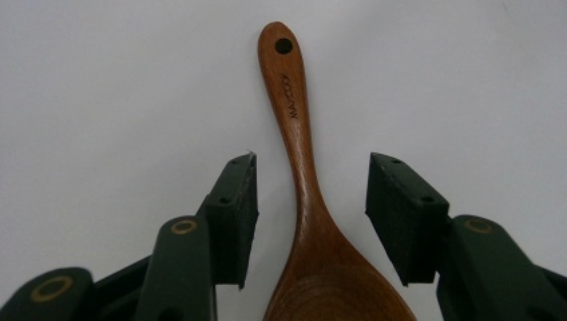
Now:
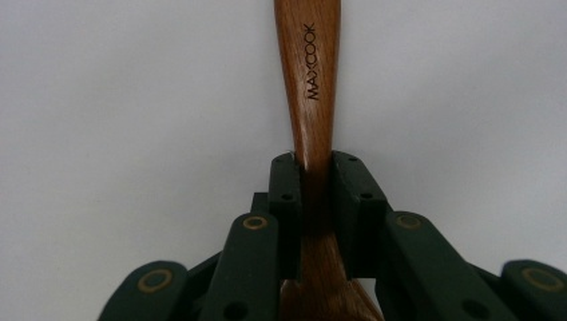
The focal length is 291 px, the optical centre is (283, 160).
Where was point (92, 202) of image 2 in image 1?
[141, 194]
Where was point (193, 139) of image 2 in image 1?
[219, 148]
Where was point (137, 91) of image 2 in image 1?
[181, 115]
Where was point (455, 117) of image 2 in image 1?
[405, 131]
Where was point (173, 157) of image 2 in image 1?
[203, 160]
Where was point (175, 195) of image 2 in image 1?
[203, 188]
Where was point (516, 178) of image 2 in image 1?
[455, 174]
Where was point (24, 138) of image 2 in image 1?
[98, 147]
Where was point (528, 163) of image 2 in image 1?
[462, 164]
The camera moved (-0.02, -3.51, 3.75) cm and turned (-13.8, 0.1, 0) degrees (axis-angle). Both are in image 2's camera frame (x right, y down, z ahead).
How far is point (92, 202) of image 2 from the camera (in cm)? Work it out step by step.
Same point in image 1: (141, 194)
Lens distortion: small
With the camera's turn undone = (141, 194) rotated by (13.8, -0.1, 0) degrees = (140, 124)
Shift in y = 124 - 202 = -78 px
Pixels from centre = 124 - 160 = -36 px
Depth = (focal length * move down - pixels from centre * move ahead) / shift = (291 * (-3.51) - (-36) * 3.75) / (-78) = (-1021.41 - (-135)) / (-78) = -886.41 / (-78) = 11.4 cm
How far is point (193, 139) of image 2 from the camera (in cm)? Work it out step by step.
Same point in image 1: (219, 148)
Lens distortion: small
With the camera's turn undone = (219, 148) rotated by (13.8, -0.1, 0) degrees = (216, 76)
Shift in y = 76 - 139 = -63 px
Pixels from centre = 76 - 160 = -84 px
Depth = (focal length * move down - pixels from centre * move ahead) / shift = (291 * (-3.51) - (-84) * 3.75) / (-63) = (-1021.41 - (-315)) / (-63) = -706.41 / (-63) = 11.2 cm
